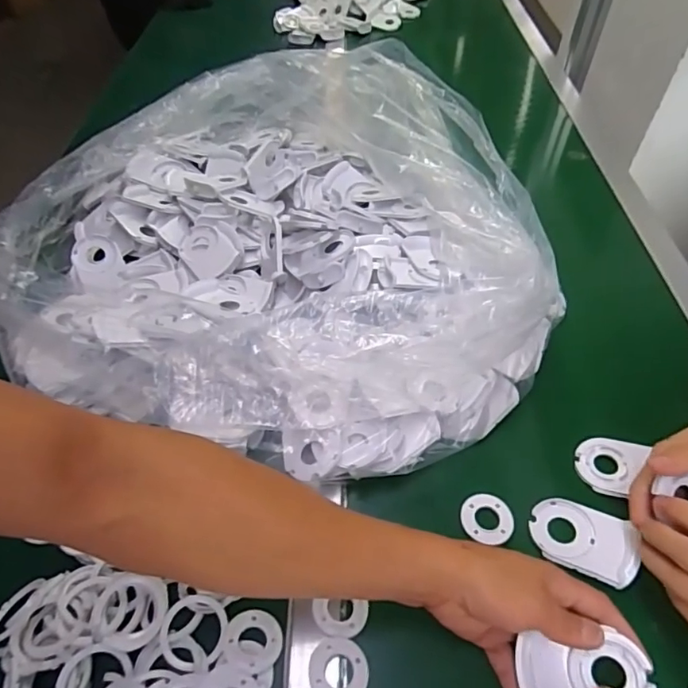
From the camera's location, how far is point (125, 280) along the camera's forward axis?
0.602 metres

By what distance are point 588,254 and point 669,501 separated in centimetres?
64.2

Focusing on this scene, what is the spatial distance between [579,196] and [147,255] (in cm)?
71.1

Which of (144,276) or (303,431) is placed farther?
(144,276)

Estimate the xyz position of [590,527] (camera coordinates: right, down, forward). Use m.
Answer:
(0.213, 0.159, 0.439)

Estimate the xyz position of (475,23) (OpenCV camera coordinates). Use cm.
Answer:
(38.2, -93.3, 147.6)

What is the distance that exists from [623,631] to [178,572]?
0.307 metres

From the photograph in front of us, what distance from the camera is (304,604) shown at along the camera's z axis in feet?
1.550

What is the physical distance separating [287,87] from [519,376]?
0.612 meters

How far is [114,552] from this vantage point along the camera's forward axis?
30.1 cm

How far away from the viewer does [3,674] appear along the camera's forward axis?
14.12 inches

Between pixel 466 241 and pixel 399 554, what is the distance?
341 millimetres

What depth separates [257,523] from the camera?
31.0cm

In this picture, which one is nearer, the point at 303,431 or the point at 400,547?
the point at 400,547

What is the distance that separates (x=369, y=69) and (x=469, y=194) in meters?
0.367

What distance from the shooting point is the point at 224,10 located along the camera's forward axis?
133.0 centimetres

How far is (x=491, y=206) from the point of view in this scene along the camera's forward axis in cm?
55.1

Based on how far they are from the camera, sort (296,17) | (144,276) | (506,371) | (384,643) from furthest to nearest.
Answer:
1. (296,17)
2. (144,276)
3. (506,371)
4. (384,643)

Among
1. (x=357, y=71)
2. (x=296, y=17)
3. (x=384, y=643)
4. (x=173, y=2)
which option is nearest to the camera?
(x=384, y=643)

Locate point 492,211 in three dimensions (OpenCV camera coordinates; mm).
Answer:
(159, -141, 541)

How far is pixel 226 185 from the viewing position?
685mm

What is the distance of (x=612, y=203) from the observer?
83.8 cm

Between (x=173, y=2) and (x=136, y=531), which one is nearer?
(x=136, y=531)
